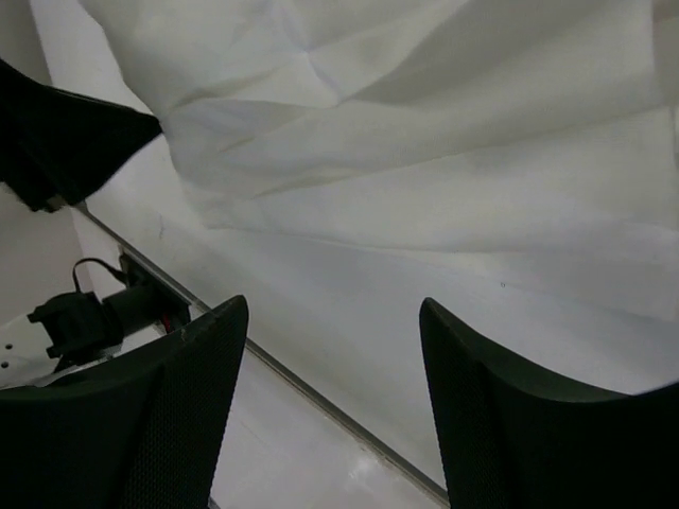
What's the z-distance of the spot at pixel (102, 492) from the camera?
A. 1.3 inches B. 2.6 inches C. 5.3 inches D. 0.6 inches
B. 2.6 inches

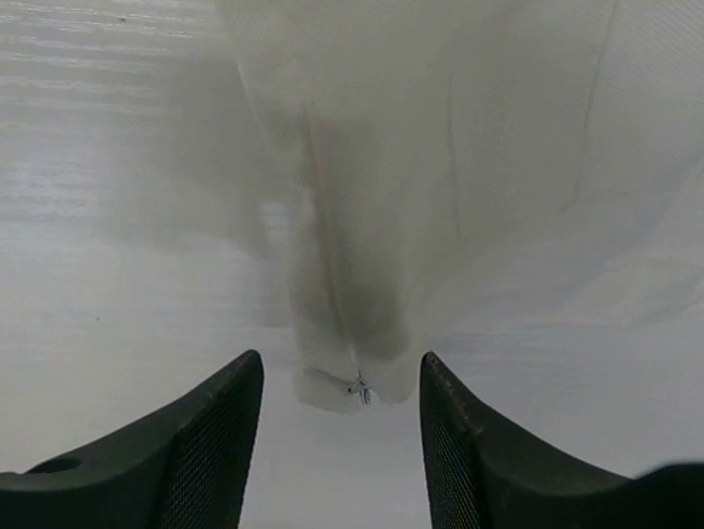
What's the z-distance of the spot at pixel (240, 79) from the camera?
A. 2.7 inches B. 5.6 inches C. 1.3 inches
B. 5.6 inches

